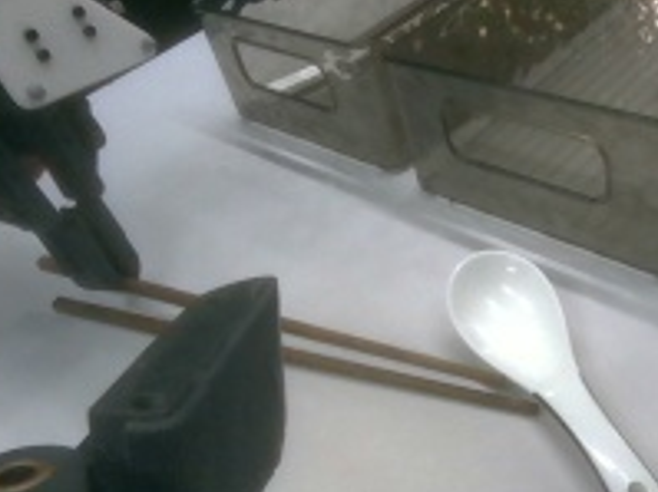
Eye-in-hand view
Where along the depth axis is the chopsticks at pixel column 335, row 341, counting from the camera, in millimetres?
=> Approx. 305 millimetres
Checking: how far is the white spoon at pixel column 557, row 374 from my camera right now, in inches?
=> Approx. 9.7 inches
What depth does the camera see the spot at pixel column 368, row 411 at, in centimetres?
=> Approx. 27.5 centimetres
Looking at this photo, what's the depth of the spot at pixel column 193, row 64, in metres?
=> Approx. 0.573 metres
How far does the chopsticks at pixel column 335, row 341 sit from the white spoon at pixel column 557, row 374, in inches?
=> Approx. 3.8 inches
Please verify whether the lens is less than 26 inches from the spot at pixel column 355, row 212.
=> Yes
